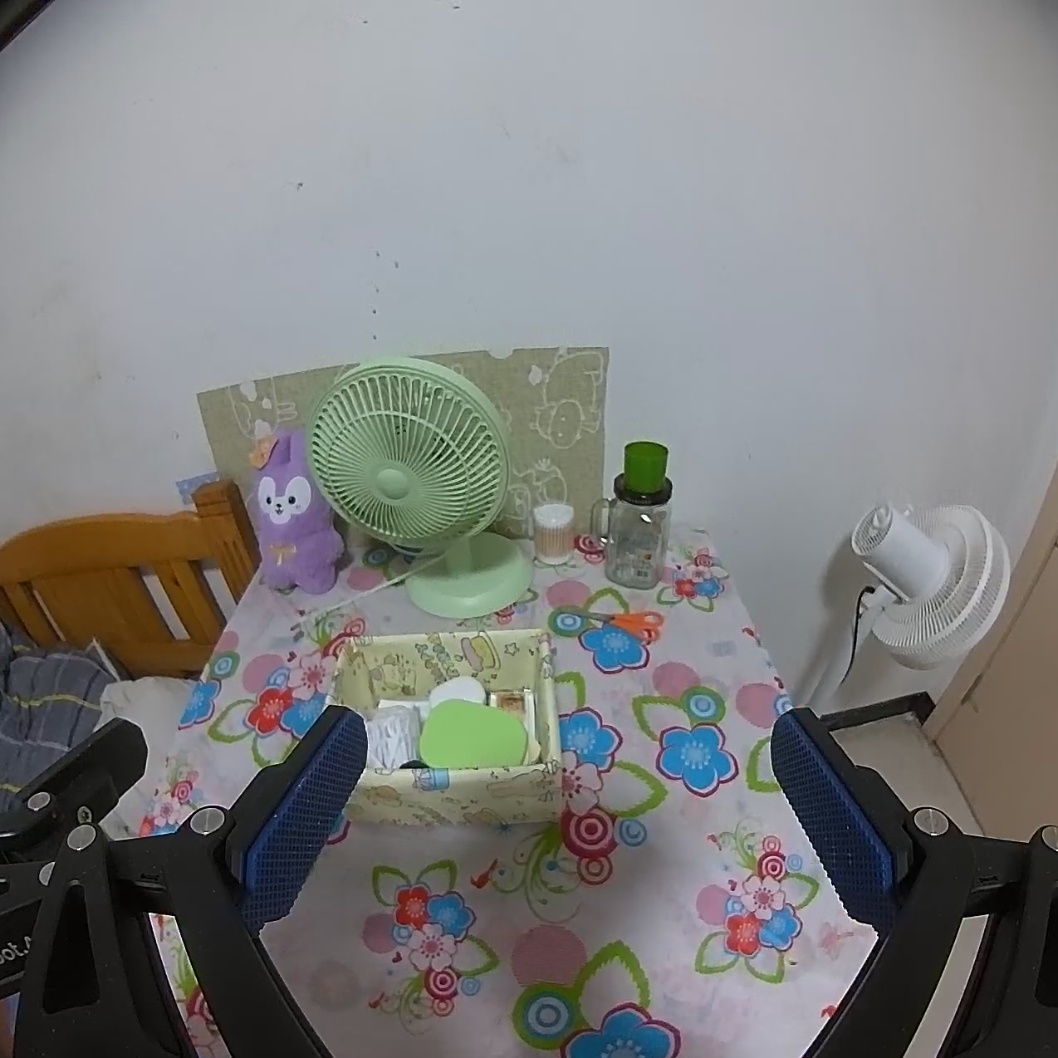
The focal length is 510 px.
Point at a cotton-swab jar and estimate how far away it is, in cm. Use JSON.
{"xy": [553, 532], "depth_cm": 68.5}
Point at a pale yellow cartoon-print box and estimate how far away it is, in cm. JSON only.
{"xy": [456, 794], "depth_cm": 35.8}
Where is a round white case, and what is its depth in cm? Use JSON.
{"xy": [457, 692], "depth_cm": 46.3}
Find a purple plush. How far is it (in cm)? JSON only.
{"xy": [294, 516], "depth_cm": 61.1}
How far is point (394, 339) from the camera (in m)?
0.584
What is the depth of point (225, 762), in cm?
43.3
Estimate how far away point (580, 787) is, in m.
0.441
